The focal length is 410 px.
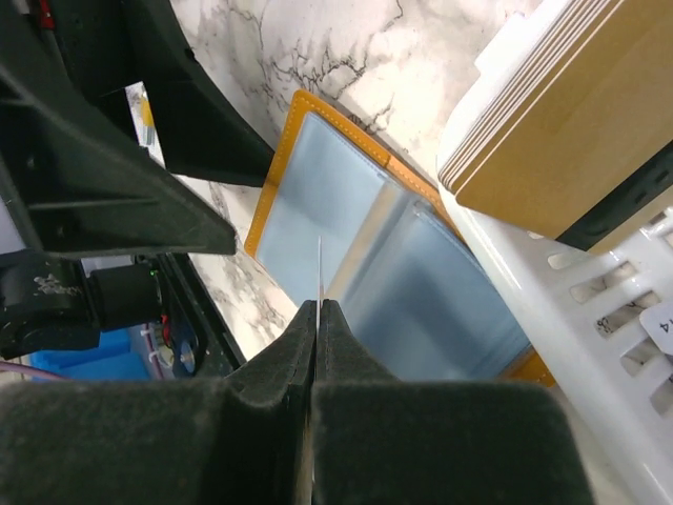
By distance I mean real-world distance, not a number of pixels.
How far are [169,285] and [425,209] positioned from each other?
1.046 feet

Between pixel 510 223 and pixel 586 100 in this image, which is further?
pixel 510 223

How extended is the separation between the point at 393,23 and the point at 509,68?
102 mm

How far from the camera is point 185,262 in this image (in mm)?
394

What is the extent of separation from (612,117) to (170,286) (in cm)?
39.0

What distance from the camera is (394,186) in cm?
16.4

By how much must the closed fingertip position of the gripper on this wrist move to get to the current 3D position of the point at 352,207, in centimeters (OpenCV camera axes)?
(1.2, -4.0, 3.2)

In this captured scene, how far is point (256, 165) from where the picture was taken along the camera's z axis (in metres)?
0.219

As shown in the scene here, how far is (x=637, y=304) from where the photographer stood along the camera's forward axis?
11.5 centimetres

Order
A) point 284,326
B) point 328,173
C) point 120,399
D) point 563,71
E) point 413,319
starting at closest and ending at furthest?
point 120,399 → point 563,71 → point 413,319 → point 328,173 → point 284,326

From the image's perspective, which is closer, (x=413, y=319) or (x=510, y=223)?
(x=510, y=223)

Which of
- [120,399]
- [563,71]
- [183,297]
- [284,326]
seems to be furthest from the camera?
[183,297]

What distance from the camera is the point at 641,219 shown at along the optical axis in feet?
0.350

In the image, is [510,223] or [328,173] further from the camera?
[328,173]

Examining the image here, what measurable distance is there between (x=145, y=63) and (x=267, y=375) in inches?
7.50

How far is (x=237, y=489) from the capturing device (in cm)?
4.4

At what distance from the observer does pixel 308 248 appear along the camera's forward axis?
20.7 cm

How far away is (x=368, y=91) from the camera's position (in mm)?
182

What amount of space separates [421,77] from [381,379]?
12.6 cm

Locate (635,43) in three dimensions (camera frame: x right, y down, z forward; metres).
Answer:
(0.053, -0.038, 0.074)

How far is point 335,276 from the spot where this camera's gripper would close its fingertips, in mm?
50

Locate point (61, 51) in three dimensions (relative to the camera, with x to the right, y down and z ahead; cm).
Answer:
(-11.5, -8.4, 16.9)

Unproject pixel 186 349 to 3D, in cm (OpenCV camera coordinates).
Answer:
(-14.4, 9.0, 38.8)

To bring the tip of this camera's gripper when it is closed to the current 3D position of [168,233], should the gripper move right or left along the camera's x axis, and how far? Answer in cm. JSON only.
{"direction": "left", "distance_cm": 6.4}

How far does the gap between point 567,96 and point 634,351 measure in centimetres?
6.4

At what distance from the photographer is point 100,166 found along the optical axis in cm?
15.5

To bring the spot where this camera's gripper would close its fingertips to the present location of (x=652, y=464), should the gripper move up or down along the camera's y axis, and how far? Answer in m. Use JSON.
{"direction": "down", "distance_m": 0.023}
